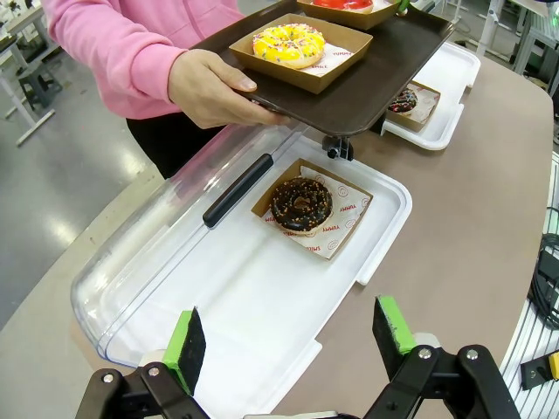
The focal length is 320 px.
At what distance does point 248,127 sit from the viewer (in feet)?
1.189

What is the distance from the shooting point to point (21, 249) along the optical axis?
1.641 m

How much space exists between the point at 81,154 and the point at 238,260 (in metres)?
2.179

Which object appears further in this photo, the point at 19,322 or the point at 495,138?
the point at 19,322

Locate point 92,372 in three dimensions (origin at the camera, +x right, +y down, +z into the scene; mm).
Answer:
(-915, 777, 1220)

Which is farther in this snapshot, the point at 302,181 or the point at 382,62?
the point at 302,181

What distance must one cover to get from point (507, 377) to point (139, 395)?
668mm

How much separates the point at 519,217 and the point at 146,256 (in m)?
0.595

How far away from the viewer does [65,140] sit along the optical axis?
2.142 metres

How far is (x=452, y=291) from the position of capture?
41.4 cm

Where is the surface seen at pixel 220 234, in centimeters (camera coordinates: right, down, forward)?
(-9.2, 3.2, 49.2)

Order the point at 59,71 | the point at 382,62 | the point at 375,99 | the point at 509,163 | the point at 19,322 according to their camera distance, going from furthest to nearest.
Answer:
the point at 59,71, the point at 19,322, the point at 509,163, the point at 382,62, the point at 375,99

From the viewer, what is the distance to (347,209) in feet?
1.605

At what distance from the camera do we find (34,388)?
1.149 m

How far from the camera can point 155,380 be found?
0.284 ft

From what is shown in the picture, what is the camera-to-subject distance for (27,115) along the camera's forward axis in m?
2.260

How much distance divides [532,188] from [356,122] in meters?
0.460

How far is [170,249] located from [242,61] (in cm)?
27.2

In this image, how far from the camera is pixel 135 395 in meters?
0.085

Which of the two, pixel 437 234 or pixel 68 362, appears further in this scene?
pixel 68 362

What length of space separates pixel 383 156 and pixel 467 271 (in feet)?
0.828

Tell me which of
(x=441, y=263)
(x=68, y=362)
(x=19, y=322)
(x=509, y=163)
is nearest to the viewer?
(x=441, y=263)

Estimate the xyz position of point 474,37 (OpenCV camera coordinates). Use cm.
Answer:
(193.1, -173.5, 233.8)
